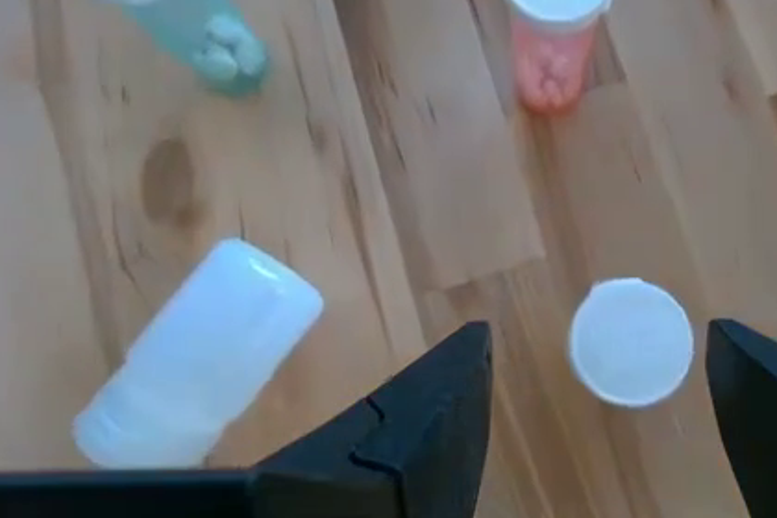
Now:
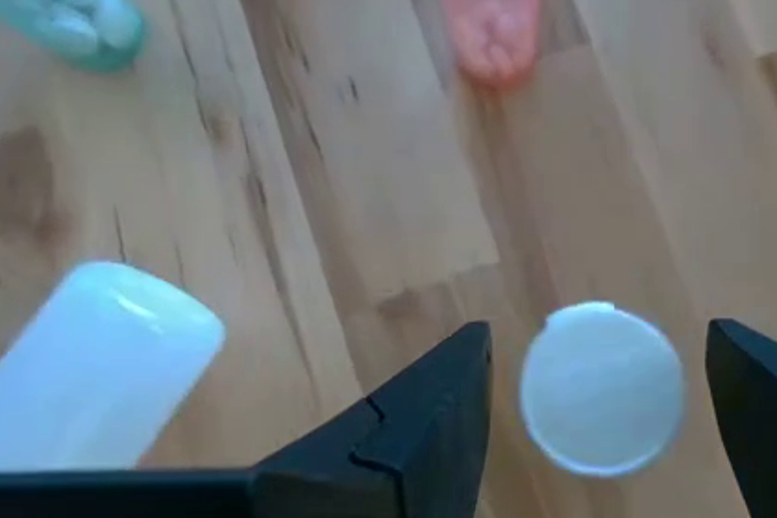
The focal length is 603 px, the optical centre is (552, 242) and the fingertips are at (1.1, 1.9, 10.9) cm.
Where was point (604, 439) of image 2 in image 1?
[633, 381]
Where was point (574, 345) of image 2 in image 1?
[613, 309]
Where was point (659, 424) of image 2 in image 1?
[673, 373]
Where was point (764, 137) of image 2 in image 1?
[773, 162]
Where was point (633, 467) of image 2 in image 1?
[653, 401]
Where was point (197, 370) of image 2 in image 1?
[299, 334]
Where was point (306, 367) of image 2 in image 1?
[385, 334]
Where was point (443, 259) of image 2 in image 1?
[499, 253]
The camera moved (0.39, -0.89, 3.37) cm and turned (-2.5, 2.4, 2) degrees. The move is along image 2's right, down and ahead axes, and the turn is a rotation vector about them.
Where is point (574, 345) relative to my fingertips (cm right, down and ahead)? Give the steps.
In image 1: (613, 309)
Lens distortion: small
Corrected for the turn = (613, 309) rotated by (2.5, -2.4, -2) degrees = (589, 281)
Parallax in y = 281 − 345 = -64 px
Pixels from centre = 281 − 242 = 39 px
Depth = (focal length × move down − pixels from centre × move ahead) / parallax = (603 × (-0.89) − 39 × 3.37) / (-64) = (-536.67 − 131.43) / (-64) = -668.1 / (-64) = 10.4 cm
Right of the camera = (x − centre x) × depth / focal length = (574 − 552) × 10.4 / 603 = 0.4 cm
Down from the camera = (y − centre y) × depth / focal length = (345 − 242) × 10.4 / 603 = 1.8 cm
Offset = (right, down, depth) − fingertips = (0.4, 1.8, 10.4) − (1.1, 1.9, 10.9) = (-0.7, -0.1, -0.5) cm
Between the fingers? yes
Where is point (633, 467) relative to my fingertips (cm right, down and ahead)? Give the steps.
In image 1: (653, 401)
Lens distortion: small
Corrected for the turn = (653, 401) rotated by (2.5, -2.4, -2) degrees = (631, 369)
Parallax in y = 369 − 467 = -98 px
Pixels from centre = 369 − 242 = 127 px
Depth = (focal length × move down − pixels from centre × move ahead) / parallax = (603 × (-0.89) − 127 × 3.37) / (-98) = (-536.67 − 427.99) / (-98) = -964.66 / (-98) = 9.8 cm
Right of the camera = (x − centre x) × depth / focal length = (633 − 552) × 9.8 / 603 = 1.3 cm
Down from the camera = (y − centre y) × depth / focal length = (467 − 242) × 9.8 / 603 = 3.7 cm
Offset = (right, down, depth) − fingertips = (1.3, 3.7, 9.8) − (1.1, 1.9, 10.9) = (0.2, 1.8, -1.1) cm
Between the fingers? maybe
